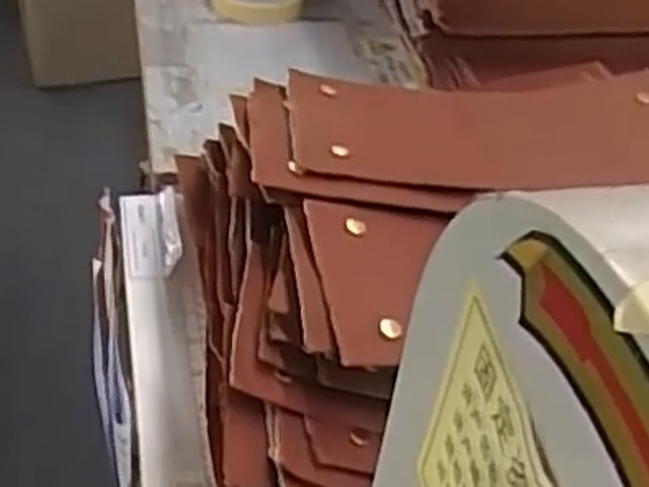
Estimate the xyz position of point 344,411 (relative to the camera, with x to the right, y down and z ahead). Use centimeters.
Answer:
(0.9, 7.8, 45.5)

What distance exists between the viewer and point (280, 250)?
0.521 meters

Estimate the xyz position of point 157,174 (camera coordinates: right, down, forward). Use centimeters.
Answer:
(-12.1, -5.0, 68.6)

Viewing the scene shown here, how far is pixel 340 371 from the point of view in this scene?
456 millimetres

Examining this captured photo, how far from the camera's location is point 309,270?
0.496 metres

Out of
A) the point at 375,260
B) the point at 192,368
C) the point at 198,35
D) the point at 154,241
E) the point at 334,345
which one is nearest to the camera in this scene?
the point at 334,345

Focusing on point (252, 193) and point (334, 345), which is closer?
point (334, 345)

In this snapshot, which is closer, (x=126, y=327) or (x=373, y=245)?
(x=373, y=245)

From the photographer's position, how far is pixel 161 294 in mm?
623

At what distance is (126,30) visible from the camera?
1.629 meters

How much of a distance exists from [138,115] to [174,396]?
4.200 ft

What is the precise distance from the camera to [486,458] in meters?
0.145

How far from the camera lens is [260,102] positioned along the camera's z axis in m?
0.598

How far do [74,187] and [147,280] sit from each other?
4.578ft

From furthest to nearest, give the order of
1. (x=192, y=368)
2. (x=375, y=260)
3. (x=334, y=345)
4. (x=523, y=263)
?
(x=192, y=368), (x=375, y=260), (x=334, y=345), (x=523, y=263)

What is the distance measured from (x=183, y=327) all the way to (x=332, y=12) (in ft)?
1.245

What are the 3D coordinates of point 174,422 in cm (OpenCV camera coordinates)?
(-8.6, 10.2, 54.6)

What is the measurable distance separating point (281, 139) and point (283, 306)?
0.119m

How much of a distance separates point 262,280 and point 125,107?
1350mm

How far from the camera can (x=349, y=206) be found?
20.73 inches

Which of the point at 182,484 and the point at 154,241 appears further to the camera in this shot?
the point at 154,241

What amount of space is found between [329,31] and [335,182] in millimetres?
347

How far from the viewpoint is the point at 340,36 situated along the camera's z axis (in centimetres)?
84.5
